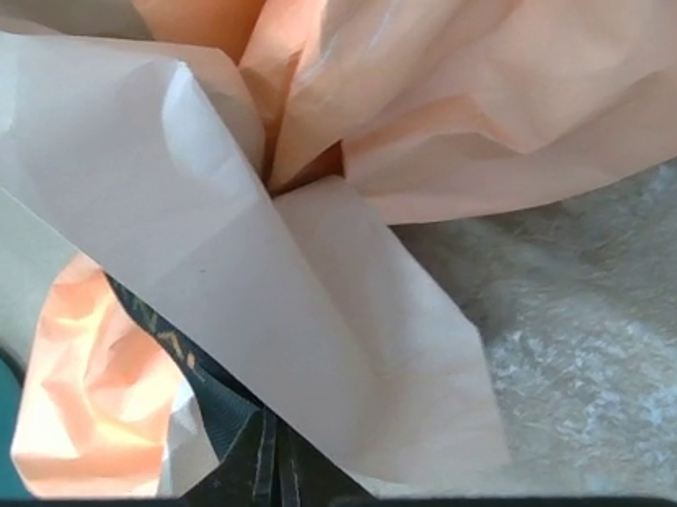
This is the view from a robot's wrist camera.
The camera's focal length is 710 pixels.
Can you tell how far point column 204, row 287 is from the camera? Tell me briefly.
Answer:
Somewhere near 11 centimeters.
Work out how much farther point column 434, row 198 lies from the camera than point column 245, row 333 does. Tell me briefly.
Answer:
Something like 4 centimeters.
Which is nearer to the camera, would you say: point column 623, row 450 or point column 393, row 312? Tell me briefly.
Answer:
Should be point column 393, row 312.
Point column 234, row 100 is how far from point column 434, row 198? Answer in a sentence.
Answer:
They're about 5 centimeters apart.
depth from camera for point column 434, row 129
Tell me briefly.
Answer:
Maybe 14 centimeters.
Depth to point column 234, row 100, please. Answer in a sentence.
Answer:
Point column 234, row 100 sits about 12 centimeters away.
